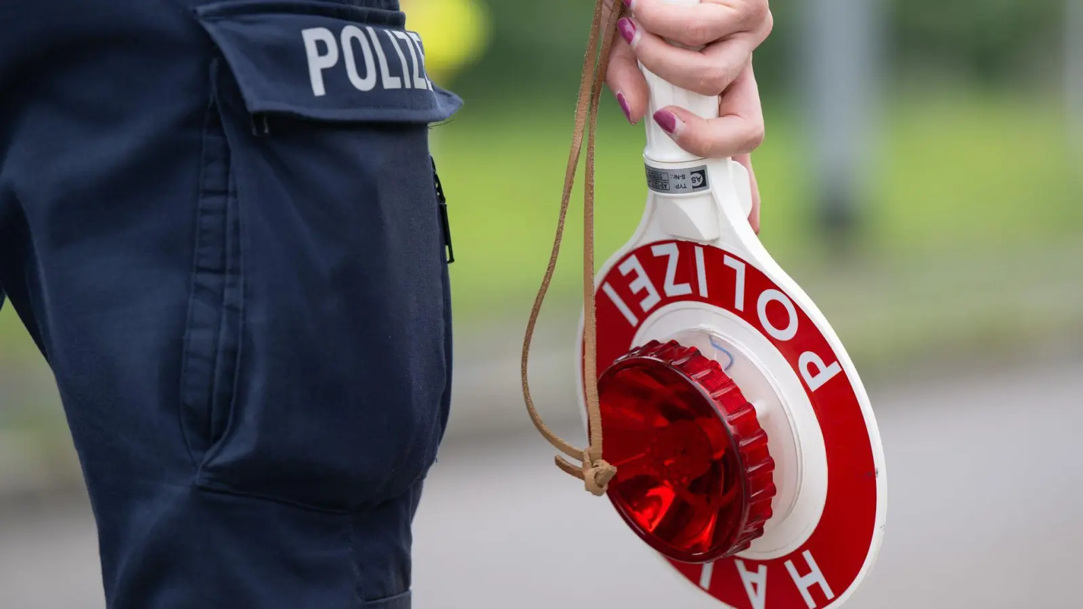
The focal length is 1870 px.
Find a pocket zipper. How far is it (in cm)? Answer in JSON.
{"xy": [443, 212], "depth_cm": 73.8}
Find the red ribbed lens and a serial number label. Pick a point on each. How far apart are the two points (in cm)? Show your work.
Red ribbed lens: pixel (685, 454), depth ≈ 71.7 cm
Serial number label: pixel (677, 180), depth ≈ 72.0 cm
Offset in the image plane ≈ 10.5 cm
Depth offset = 72.0 − 71.7 = 0.3 cm
Distance = √(offset in the image plane² + depth offset²) = √(10.5² + 0.3²) = 10.5 cm
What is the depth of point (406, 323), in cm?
66.0
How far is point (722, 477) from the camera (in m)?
0.701
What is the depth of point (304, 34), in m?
0.635
